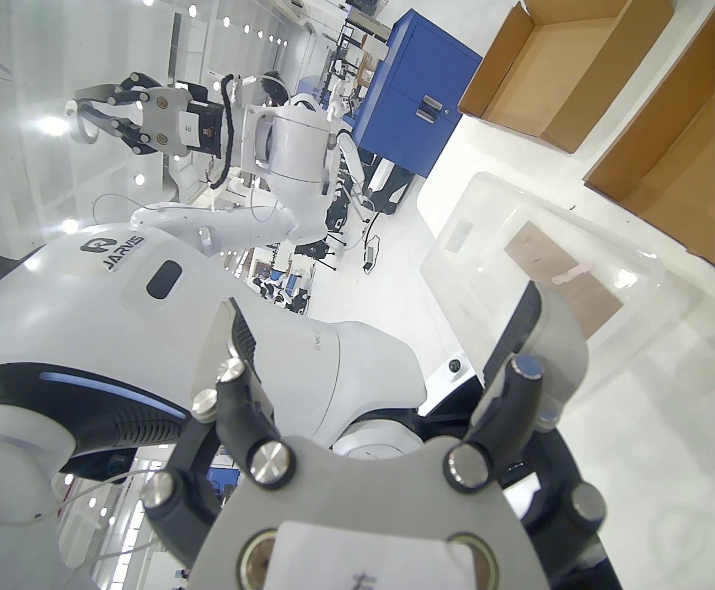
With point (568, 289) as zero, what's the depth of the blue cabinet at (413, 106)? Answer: 3.1 ft.
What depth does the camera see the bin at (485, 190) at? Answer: 1.4 ft.
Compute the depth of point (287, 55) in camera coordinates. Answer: 19.4 ft.
